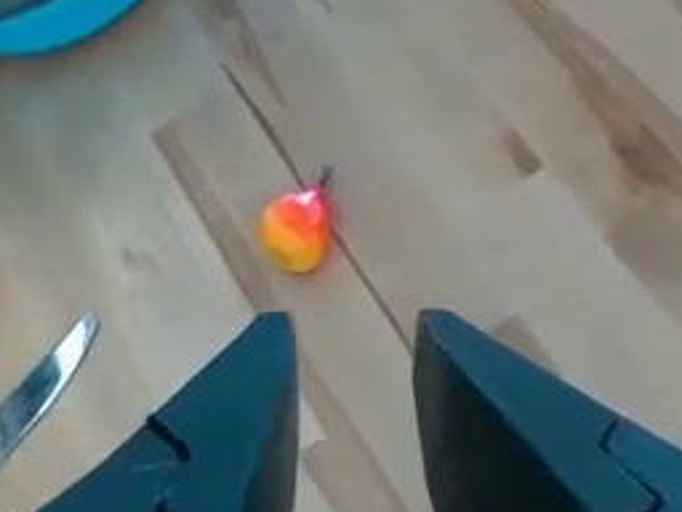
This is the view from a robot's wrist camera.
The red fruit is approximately 29 mm in width.
